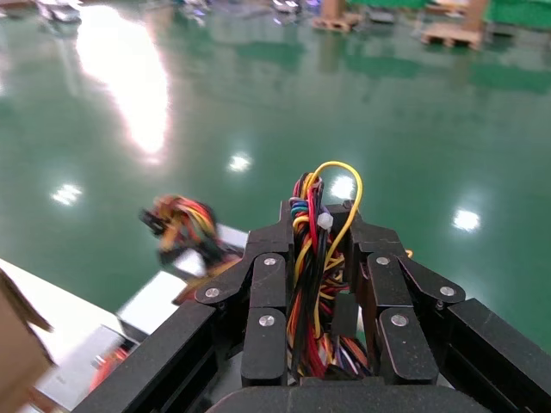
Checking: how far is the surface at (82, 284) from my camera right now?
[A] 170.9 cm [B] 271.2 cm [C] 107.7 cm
[A]
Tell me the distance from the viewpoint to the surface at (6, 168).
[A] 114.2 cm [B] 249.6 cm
[B]
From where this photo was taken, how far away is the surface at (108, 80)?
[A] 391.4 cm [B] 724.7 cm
[A]
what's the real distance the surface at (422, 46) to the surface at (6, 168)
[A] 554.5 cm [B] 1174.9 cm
[A]
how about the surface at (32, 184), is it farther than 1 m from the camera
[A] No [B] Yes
[B]
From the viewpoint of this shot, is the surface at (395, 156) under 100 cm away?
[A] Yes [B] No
[B]
